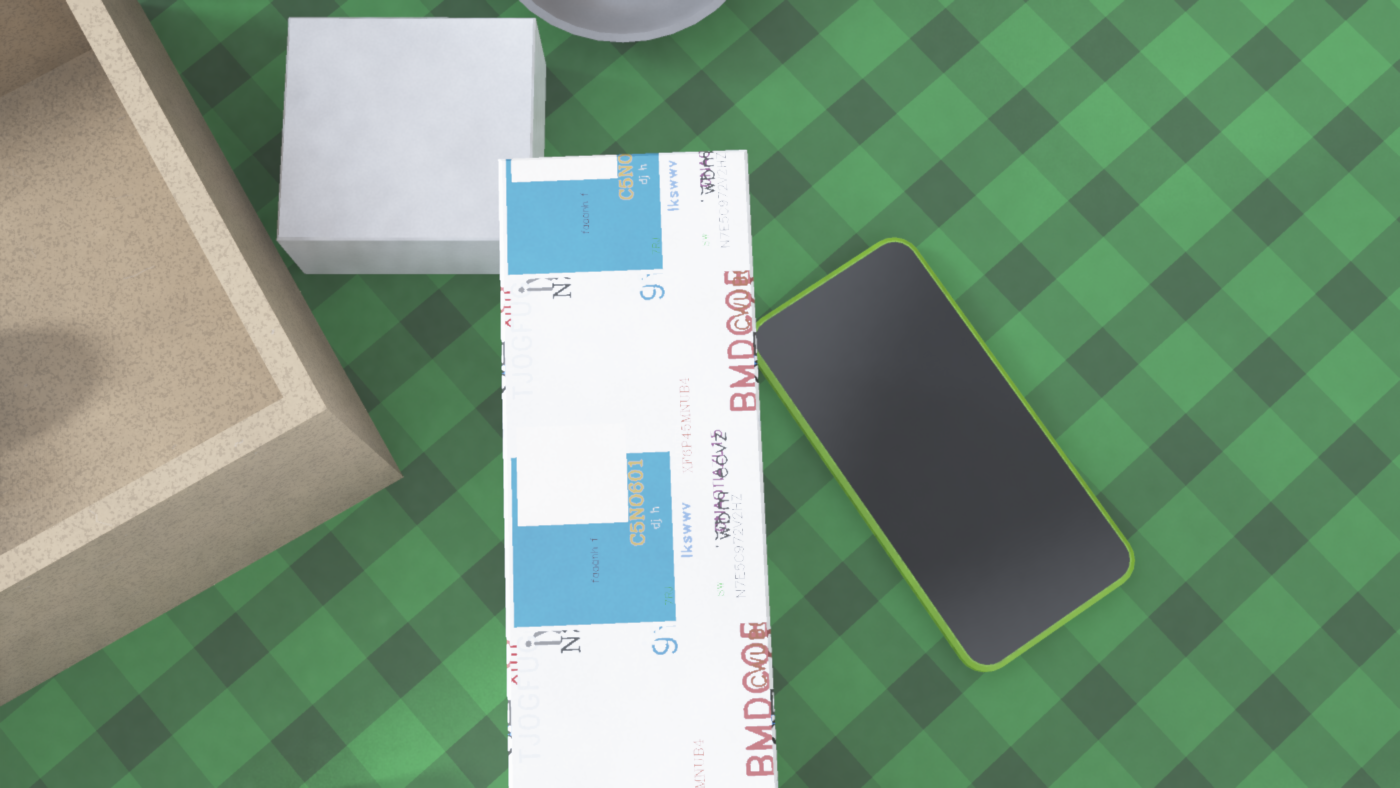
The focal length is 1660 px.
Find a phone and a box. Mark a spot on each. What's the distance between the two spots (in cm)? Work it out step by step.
Phone: pixel (941, 454), depth: about 55.9 cm
Box: pixel (404, 140), depth: about 54.6 cm
Difference in the image plane: about 20.6 cm
Depth difference = 55.9 - 54.6 = 1.3 cm
Straight-line distance = sqrt(difference in the image plane^2 + depth difference^2) = sqrt(20.6^2 + 1.3^2) = 20.6 cm
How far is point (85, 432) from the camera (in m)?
0.566
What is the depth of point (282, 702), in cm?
55.0
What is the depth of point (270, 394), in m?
0.568
